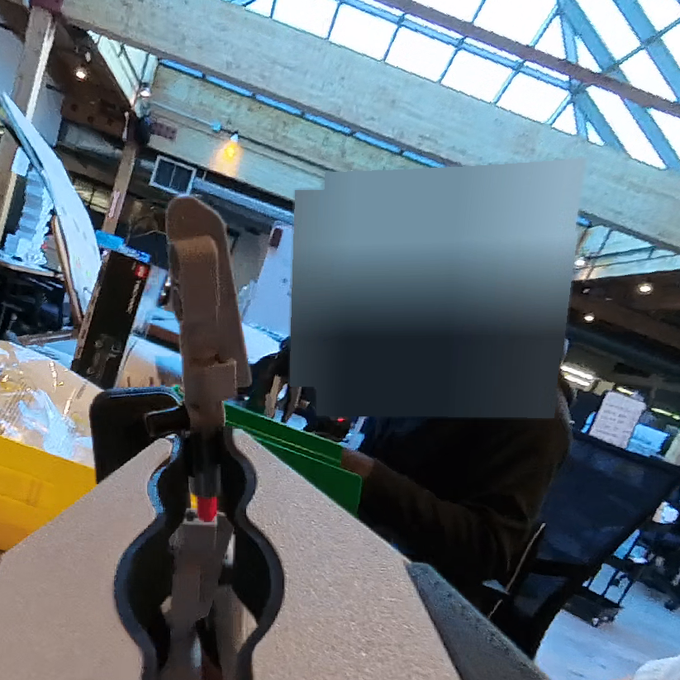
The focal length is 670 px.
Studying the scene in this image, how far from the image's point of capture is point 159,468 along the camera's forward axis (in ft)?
0.371

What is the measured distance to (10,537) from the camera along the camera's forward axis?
51.0cm

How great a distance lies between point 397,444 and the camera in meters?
1.231

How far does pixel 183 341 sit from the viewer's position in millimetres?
128

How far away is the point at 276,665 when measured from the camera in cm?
7.3

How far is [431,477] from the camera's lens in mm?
1184

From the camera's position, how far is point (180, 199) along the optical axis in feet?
0.399
